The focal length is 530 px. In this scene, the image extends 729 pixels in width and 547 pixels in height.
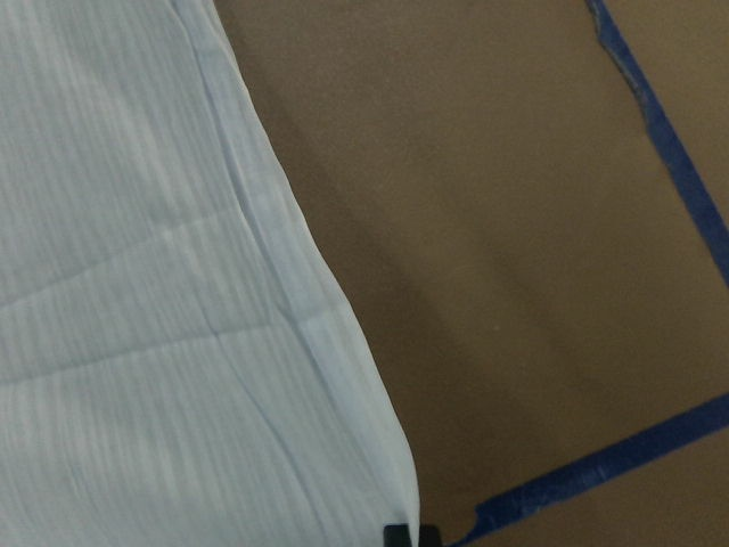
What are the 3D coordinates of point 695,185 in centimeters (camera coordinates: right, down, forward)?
(12.0, -3.2, 19.2)

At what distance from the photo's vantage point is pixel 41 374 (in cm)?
18.8

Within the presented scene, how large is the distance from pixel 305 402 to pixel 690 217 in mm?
153

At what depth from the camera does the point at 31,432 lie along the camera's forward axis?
0.600ft

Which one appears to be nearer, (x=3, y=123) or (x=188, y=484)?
(x=188, y=484)

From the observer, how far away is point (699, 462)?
17.6cm

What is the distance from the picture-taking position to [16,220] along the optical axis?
195 mm

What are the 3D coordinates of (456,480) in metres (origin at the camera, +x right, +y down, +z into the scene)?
(0.030, 0.070, 0.177)

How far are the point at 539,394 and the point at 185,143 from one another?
15.8 centimetres

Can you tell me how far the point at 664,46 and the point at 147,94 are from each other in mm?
199

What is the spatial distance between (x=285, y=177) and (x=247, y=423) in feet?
0.291

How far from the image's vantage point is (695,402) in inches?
7.07

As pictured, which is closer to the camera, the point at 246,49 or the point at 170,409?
the point at 170,409

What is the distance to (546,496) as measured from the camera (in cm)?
17.6

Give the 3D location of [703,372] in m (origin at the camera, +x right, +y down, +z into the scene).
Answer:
(0.117, 0.035, 0.181)

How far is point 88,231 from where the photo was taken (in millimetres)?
195

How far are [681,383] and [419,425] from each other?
9.1 centimetres

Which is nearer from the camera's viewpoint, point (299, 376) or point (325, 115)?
point (299, 376)

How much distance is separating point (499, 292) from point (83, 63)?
0.182 meters

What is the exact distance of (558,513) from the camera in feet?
0.573

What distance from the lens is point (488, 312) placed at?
18.7 cm
